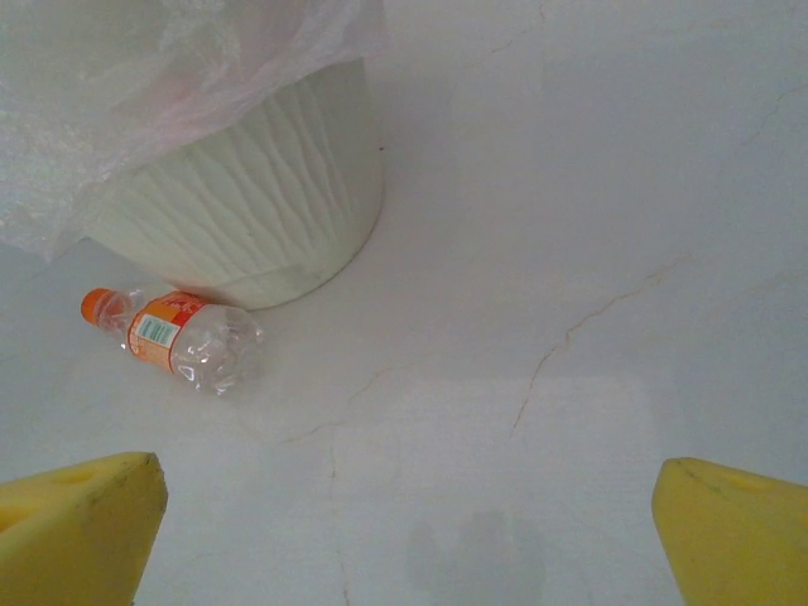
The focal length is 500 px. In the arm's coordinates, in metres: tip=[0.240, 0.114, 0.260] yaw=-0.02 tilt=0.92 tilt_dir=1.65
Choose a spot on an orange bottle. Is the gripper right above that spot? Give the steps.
Orange bottle: at (177, 337)
Where the gripper would land: (459, 523)
Offset right in the image ≈ -0.184 m
Offset up in the image ≈ 0.114 m
Image right, in the arm's axes = (cos(yaw), sin(yaw)) = (cos(-0.02), sin(-0.02)) = (1.000, -0.020)
Image up, in the arm's axes = (-sin(yaw), cos(yaw)) = (0.020, 1.000)
Move = offset right × image right + offset up × image up = -0.184 × (1.000, -0.020) + 0.114 × (0.020, 1.000) = (-0.182, 0.118) m
Target = tip + move = (0.240, 0.114) + (-0.182, 0.118) = (0.058, 0.232) m
Length of the move = √((-0.182)² + 0.118²) = 0.217 m
Lined up (within 0.02 m)? 0.217 ≥ 0.02, so no
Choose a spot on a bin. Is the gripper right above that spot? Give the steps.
Bin: at (254, 215)
Where the gripper would land: (459, 523)
Offset right in the image ≈ -0.108 m
Offset up in the image ≈ 0.163 m
Image right, in the arm's axes = (cos(yaw), sin(yaw)) = (cos(-0.02), sin(-0.02)) = (1.000, -0.020)
Image up, in the arm's axes = (-sin(yaw), cos(yaw)) = (0.020, 1.000)
Move = offset right × image right + offset up × image up = -0.108 × (1.000, -0.020) + 0.163 × (0.020, 1.000) = (-0.105, 0.165) m
Target = tip + move = (0.240, 0.114) + (-0.105, 0.165) = (0.135, 0.279) m
Length of the move = √((-0.105)² + 0.165²) = 0.196 m
Lined up (within 0.02 m)? 0.196 ≥ 0.02, so no
